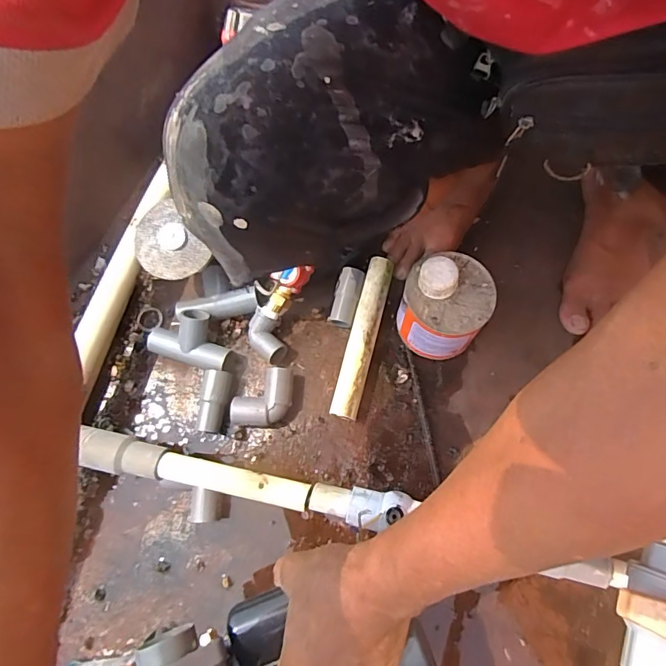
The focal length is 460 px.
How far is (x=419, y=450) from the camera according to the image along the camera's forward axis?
20.83 inches

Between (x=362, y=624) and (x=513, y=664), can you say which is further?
(x=513, y=664)

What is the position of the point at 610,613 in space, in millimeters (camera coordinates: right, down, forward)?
(296, 298, 464)

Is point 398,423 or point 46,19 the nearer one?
point 46,19

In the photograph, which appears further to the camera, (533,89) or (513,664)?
(513,664)

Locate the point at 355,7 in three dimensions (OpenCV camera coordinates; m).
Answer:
(0.015, -0.208, 0.294)

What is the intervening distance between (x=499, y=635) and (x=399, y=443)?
224 millimetres

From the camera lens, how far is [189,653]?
1.130 feet

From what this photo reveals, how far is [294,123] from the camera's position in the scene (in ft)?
0.892

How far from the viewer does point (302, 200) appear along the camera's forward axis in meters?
0.284

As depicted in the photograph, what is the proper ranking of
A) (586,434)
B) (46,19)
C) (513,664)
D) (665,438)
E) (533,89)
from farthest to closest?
(513,664), (533,89), (586,434), (665,438), (46,19)

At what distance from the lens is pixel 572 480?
0.196m

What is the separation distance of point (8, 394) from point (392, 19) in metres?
0.301

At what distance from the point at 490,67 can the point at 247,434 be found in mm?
446

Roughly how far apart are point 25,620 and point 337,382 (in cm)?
41.5

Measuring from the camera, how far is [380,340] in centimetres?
57.8

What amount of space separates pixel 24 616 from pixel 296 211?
0.227 metres

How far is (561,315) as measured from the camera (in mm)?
558

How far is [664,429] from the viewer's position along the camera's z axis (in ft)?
0.562

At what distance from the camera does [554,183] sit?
58.7cm

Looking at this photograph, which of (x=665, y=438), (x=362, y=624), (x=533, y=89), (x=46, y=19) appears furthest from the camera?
(x=362, y=624)

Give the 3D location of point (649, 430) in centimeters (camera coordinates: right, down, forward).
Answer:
(12.7, 3.9, 17.5)

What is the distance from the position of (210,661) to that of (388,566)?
16.7 cm
